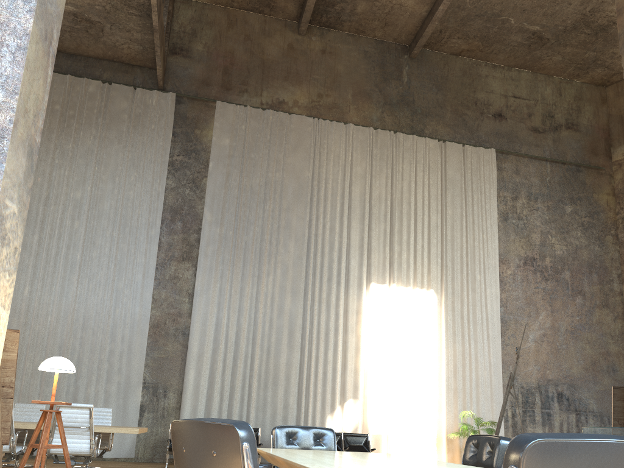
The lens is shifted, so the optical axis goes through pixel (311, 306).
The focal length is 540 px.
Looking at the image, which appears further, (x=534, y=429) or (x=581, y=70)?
(x=581, y=70)

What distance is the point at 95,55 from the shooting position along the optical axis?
12875 millimetres

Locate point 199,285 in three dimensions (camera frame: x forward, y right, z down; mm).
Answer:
(12224, -2566, -478)

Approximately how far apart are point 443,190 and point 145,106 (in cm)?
780

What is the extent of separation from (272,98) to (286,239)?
3.88 metres

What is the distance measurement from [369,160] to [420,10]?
4.09 m

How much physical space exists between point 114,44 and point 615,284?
1445 centimetres

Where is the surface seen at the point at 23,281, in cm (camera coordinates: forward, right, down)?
(1142, -615, -54)

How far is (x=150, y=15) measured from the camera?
1153cm

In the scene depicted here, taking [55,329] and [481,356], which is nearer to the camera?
[55,329]

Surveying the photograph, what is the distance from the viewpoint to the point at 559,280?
48.1ft

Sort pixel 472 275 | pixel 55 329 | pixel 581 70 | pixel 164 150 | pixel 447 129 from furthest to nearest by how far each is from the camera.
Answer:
pixel 581 70
pixel 447 129
pixel 472 275
pixel 164 150
pixel 55 329

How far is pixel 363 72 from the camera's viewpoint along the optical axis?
14631mm

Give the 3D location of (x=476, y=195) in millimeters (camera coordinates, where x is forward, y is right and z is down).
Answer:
(14414, 4420, -2974)

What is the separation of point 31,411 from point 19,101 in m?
5.64

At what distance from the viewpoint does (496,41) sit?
48.6ft

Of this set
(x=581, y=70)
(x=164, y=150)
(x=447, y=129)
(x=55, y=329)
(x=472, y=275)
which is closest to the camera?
(x=55, y=329)

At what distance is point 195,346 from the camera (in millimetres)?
11922

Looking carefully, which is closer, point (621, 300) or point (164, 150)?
point (164, 150)

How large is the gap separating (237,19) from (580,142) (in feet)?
34.1

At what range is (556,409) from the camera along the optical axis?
45.3 ft

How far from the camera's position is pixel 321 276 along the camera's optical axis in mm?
12931

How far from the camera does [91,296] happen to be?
38.2 ft
